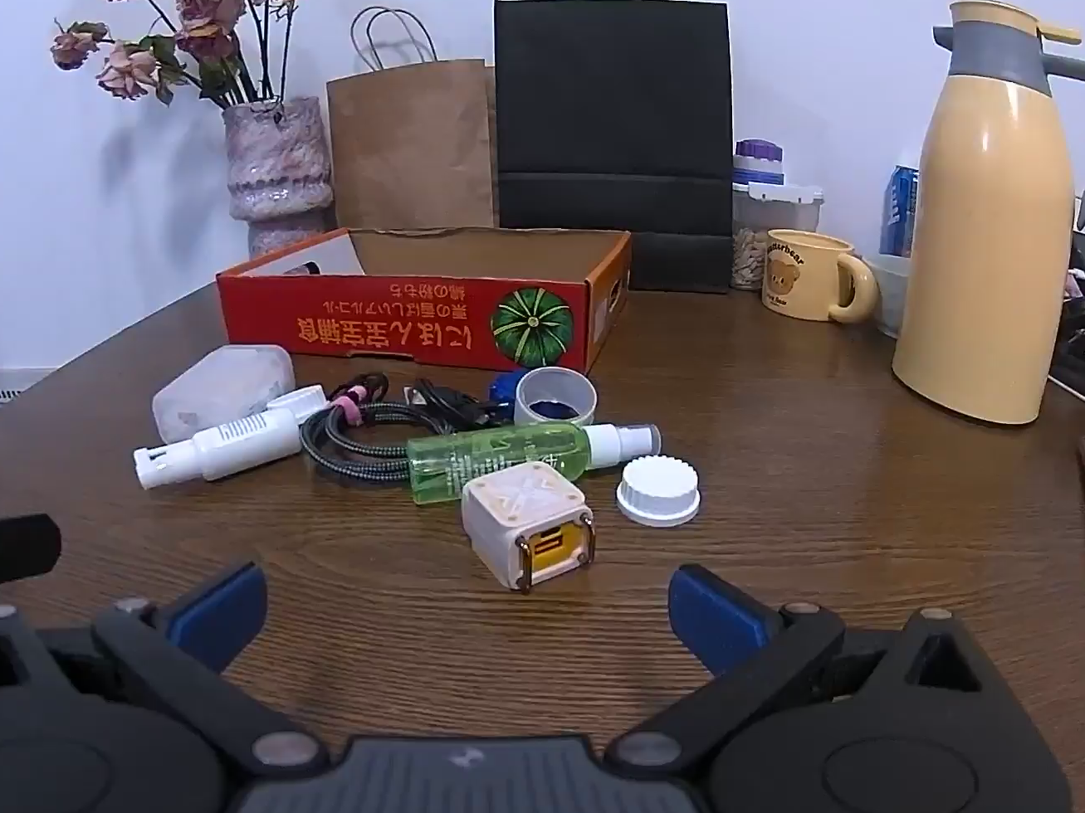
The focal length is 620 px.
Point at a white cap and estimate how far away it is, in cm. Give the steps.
Location: (658, 489)
Endpoints: (616, 491), (700, 491)
Size in the image = 700 − 616 = 84 px
Real size ≈ 4.0 cm
Depth = focal length × real size ÷ size in the image = 620 × 4.0 ÷ 84 = 29.5 cm
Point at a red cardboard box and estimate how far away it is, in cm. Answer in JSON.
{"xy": [402, 323], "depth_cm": 46.4}
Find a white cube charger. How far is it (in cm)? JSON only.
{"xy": [526, 515], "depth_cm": 23.8}
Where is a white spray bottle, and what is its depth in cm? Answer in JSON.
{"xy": [221, 450], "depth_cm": 32.4}
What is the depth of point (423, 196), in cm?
69.5
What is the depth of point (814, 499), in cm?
28.5
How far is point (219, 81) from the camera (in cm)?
62.7
